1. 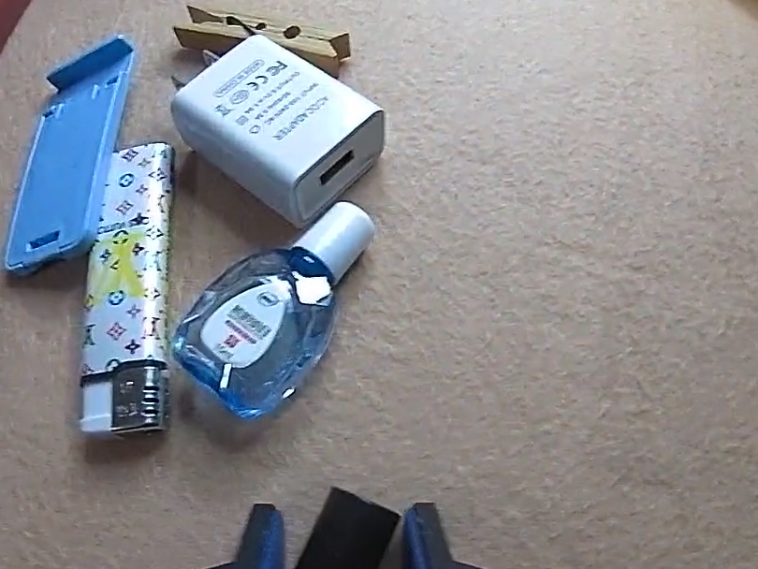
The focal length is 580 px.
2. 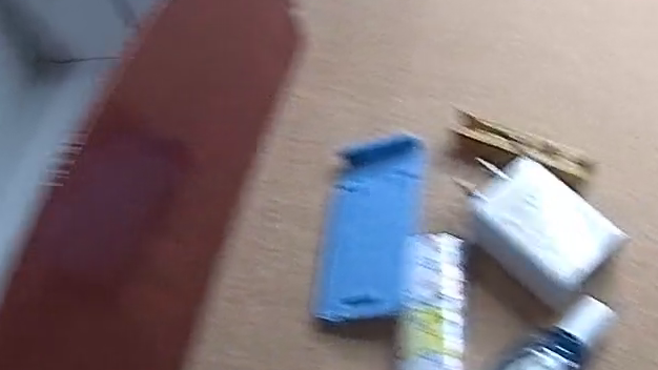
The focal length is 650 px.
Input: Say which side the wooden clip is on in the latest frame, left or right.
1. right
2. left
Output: 1. right
